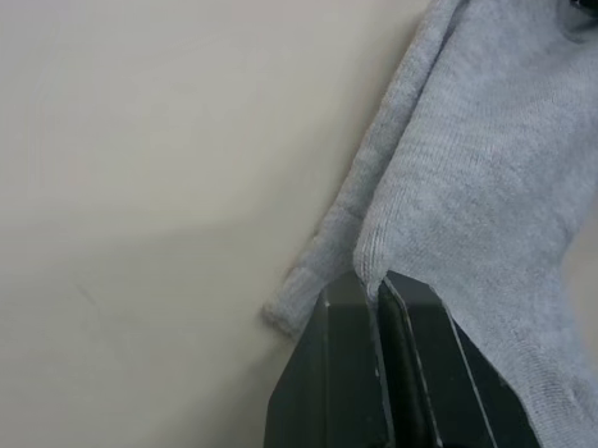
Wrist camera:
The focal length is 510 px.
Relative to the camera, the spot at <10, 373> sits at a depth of 3.5 inches.
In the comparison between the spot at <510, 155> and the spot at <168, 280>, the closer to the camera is the spot at <168, 280>.
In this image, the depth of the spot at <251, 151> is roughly 4.7 inches.
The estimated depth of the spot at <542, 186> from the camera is 5.3 inches.
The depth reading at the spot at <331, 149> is 5.0 inches.
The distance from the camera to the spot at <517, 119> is 5.3 inches.
